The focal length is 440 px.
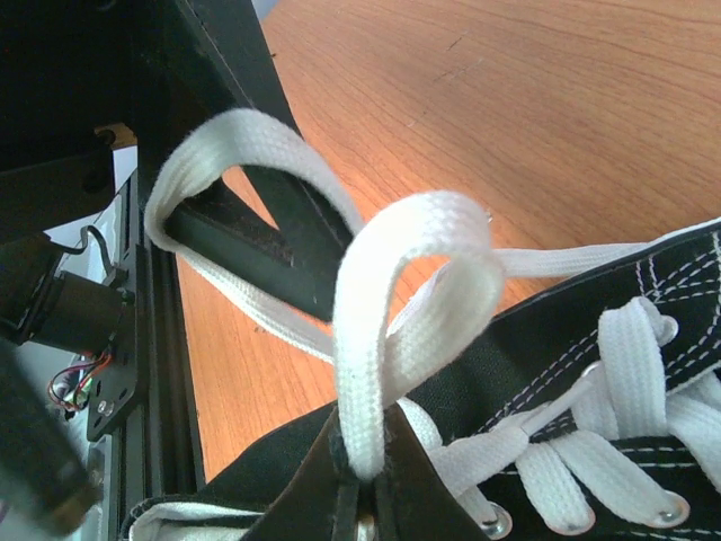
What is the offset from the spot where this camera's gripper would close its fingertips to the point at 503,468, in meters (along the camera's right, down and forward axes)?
(0.030, 0.010, 0.002)

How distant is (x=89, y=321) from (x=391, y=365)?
0.358 metres

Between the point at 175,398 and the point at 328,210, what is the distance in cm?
27.9

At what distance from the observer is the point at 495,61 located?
235 millimetres

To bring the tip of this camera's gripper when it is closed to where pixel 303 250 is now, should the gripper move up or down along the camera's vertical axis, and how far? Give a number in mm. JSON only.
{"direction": "up", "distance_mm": 38}

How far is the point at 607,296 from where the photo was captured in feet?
0.394

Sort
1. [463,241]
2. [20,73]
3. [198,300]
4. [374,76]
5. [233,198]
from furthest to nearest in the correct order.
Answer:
[198,300]
[374,76]
[233,198]
[20,73]
[463,241]

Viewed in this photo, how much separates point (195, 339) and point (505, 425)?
0.827 feet

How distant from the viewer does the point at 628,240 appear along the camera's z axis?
0.504ft

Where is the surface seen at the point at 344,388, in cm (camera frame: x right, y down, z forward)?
(-0.3, 1.9, 7.1)

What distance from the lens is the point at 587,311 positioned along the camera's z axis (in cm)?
12.2

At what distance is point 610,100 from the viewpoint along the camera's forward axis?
0.181 meters

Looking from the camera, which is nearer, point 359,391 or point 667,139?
point 359,391

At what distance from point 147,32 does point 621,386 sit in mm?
125

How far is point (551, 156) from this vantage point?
188 mm

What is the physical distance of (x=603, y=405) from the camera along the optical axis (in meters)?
0.094

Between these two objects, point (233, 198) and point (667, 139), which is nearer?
point (233, 198)

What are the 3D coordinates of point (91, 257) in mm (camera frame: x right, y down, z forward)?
(-339, -15, 551)

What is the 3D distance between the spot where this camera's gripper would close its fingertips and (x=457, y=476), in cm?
2.3

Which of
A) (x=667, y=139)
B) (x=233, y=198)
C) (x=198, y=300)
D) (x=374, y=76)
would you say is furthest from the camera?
(x=198, y=300)

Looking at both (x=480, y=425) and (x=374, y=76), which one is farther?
(x=374, y=76)

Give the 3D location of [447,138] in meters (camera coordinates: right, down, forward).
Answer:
(0.046, -0.070, 0.234)

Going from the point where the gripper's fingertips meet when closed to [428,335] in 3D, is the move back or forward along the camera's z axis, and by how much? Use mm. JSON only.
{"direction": "back", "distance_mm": 22}

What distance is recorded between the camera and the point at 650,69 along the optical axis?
17.5 centimetres

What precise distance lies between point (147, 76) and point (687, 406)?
13.4cm

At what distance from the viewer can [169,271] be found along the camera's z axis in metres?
0.398

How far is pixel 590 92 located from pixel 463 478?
0.561 feet
